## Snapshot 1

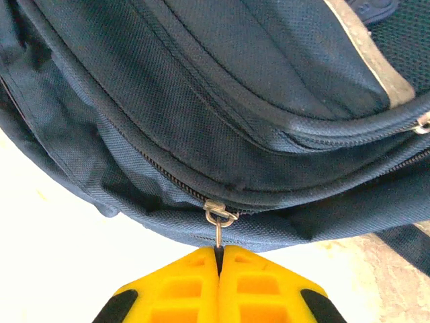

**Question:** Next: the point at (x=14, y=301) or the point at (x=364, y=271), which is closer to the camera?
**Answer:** point at (x=364, y=271)

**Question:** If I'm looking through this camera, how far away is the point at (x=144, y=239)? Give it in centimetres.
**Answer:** 21.3

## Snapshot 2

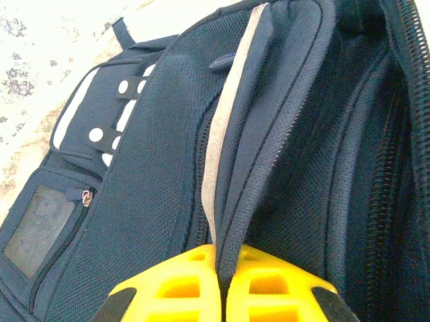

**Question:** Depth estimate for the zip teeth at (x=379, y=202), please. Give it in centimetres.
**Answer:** 7.7

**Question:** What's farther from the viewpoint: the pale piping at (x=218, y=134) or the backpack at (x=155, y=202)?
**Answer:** backpack

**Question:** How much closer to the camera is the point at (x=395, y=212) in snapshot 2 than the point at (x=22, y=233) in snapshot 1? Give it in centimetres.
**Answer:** 15.0

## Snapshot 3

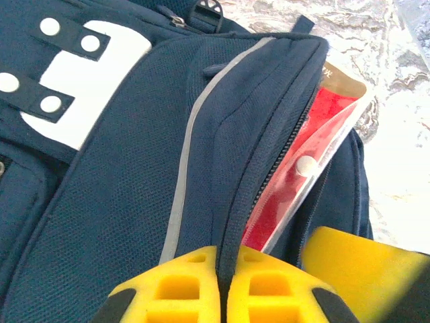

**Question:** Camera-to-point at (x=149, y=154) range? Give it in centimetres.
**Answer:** 16.2

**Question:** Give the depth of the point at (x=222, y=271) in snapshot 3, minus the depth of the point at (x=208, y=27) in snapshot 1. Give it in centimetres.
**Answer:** -2.6

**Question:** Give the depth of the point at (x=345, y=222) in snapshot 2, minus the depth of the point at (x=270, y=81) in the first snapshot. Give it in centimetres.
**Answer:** -2.1

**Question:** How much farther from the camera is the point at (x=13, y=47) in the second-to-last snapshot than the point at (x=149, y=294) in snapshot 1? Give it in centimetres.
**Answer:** 30.4

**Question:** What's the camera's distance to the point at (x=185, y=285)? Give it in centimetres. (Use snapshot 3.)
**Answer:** 7.1

